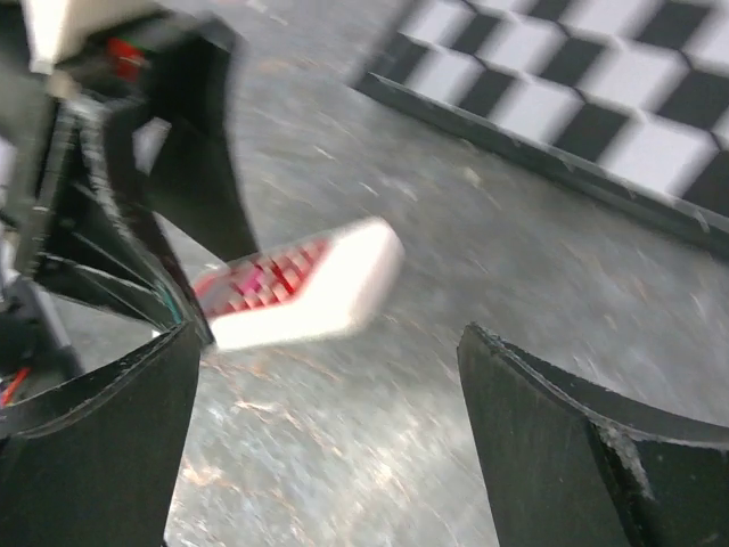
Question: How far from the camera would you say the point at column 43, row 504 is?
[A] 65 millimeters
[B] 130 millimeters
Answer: [A] 65 millimeters

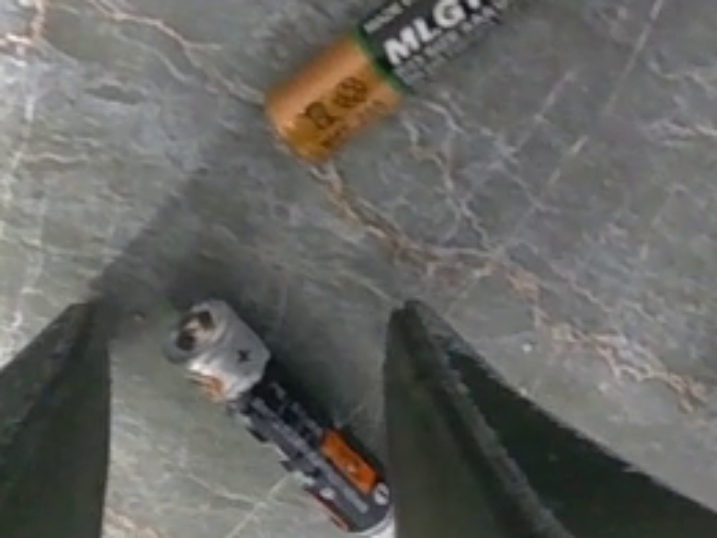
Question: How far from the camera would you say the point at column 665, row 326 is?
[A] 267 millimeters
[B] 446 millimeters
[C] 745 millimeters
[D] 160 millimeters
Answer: [D] 160 millimeters

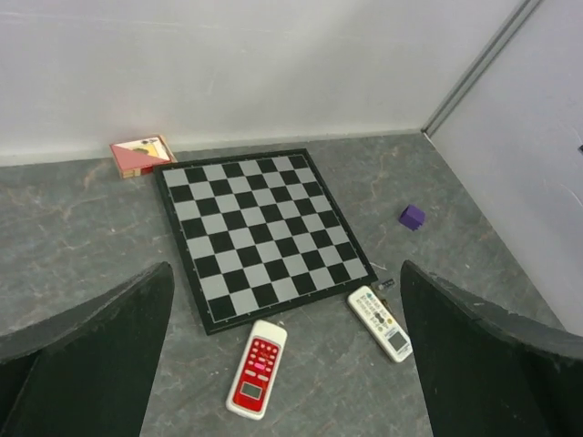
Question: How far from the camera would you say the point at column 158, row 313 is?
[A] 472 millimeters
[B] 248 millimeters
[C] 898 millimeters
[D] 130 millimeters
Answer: [D] 130 millimeters

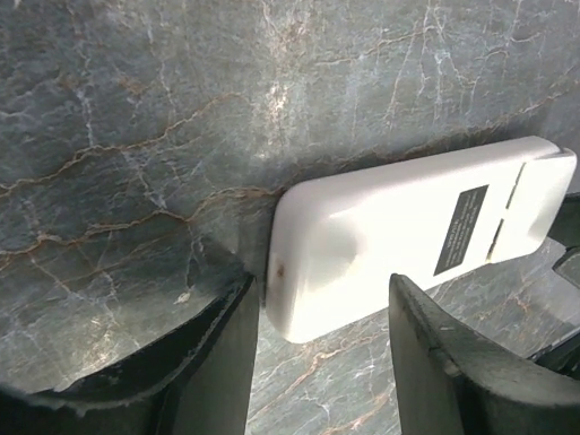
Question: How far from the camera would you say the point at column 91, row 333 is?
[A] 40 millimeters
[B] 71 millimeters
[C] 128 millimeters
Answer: [C] 128 millimeters

